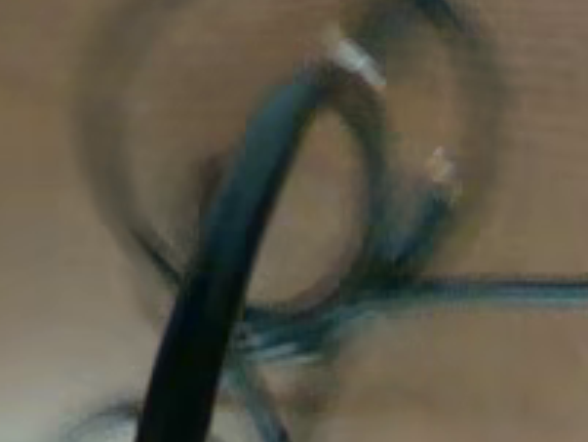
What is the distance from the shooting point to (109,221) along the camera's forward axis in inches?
14.54

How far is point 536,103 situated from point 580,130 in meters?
0.01

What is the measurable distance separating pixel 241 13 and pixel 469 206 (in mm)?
105

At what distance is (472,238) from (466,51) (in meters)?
0.06

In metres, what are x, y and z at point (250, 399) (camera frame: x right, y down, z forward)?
(-0.017, 0.066, 0.349)

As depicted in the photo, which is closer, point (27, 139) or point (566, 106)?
point (566, 106)

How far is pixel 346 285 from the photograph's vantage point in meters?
0.33

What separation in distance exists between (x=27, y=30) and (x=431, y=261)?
187 mm

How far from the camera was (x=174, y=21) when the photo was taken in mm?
354

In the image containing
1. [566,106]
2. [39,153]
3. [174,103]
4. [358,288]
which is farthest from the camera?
[39,153]

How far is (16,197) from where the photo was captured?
386 millimetres

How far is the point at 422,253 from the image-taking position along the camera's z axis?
0.32 m

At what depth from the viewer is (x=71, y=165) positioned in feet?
1.23

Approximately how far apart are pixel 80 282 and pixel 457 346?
0.492 feet

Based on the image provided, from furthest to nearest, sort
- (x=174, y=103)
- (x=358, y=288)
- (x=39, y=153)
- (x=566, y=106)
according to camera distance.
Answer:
1. (x=39, y=153)
2. (x=174, y=103)
3. (x=358, y=288)
4. (x=566, y=106)

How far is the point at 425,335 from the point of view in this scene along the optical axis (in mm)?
324

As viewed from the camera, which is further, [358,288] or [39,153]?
[39,153]

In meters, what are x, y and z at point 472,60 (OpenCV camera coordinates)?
(0.055, -0.050, 0.315)

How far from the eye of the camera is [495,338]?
0.32 meters

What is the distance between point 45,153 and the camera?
14.95 inches

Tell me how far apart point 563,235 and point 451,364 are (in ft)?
0.18

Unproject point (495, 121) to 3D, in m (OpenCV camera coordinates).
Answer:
(0.062, -0.031, 0.313)

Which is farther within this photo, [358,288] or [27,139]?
[27,139]
